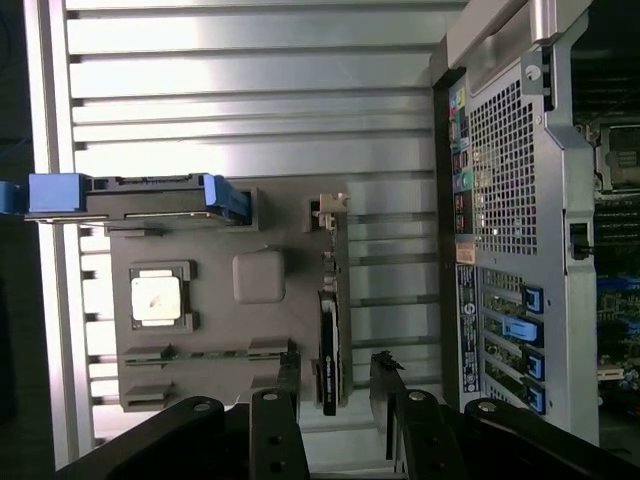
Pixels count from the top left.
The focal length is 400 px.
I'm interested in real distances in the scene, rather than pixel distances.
The spot at pixel (368, 219) lies at a distance from the spot at pixel (452, 154) of about 0.095 m.
The camera is separated from the spot at pixel (556, 373) by 0.219 m.
Comparing how far the spot at pixel (170, 423) and the spot at pixel (460, 218) are from the camera, the farther is the spot at pixel (460, 218).
Along the camera's viewing axis, the spot at pixel (452, 154) is 0.353 m out.
Between the spot at pixel (556, 373) and the spot at pixel (243, 365), the distance is 0.253 m.
